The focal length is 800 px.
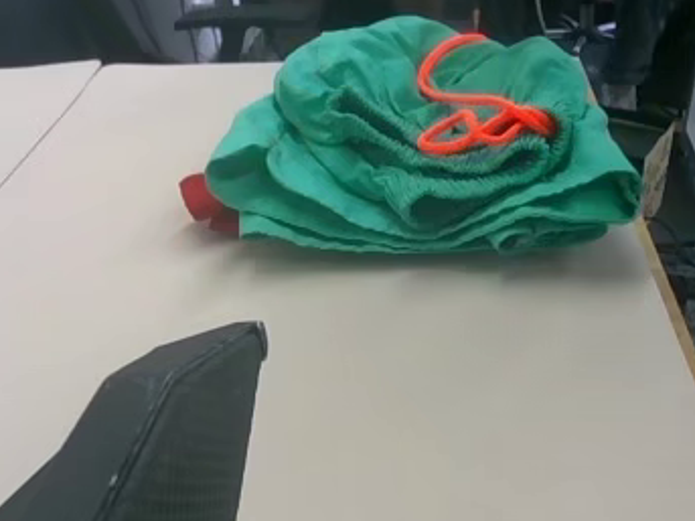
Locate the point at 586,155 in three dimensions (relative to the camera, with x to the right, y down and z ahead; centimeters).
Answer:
(12.5, -5.5, 40.9)

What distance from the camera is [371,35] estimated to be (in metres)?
0.527

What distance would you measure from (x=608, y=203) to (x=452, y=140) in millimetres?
92

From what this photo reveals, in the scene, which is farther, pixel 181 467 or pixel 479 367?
pixel 479 367

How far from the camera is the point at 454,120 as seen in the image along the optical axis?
44.6 cm

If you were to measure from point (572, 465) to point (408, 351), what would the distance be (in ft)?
0.314

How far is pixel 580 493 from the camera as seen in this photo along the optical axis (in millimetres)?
287

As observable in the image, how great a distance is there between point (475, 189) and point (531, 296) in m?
0.065

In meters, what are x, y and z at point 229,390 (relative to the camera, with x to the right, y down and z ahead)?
(-0.013, 0.014, 0.090)

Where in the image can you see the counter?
[471,463]

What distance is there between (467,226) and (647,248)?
9.9 cm

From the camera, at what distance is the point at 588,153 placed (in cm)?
40.9

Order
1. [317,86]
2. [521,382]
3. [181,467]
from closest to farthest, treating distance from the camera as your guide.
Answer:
1. [181,467]
2. [521,382]
3. [317,86]

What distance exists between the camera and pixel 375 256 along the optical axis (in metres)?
0.434

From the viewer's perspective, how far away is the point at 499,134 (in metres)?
0.431

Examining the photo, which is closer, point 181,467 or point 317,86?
point 181,467

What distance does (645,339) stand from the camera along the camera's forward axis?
35.4cm

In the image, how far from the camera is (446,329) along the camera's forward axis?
37.4 cm
